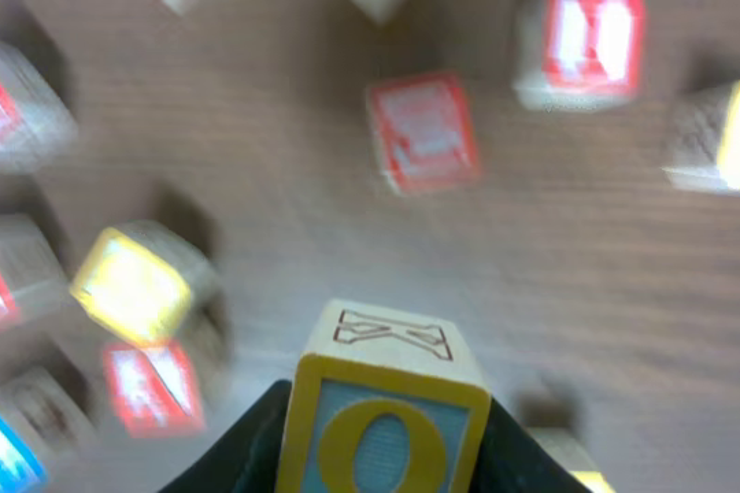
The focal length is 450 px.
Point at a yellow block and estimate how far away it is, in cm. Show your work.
Position in the image: (133, 293)
Edges: (108, 329), (156, 255)
Size in the image = sqrt((156 - 108)^2 + (329 - 255)^2) = 88 px
True size: about 3.3 cm
Depth = focal length * true size / size in the image = 450 * 3.3 / 88 = 16.9 cm
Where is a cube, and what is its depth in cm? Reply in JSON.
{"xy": [4, 128], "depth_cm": 15.3}
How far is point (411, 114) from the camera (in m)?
0.147
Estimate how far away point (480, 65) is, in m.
0.174
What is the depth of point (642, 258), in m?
0.185
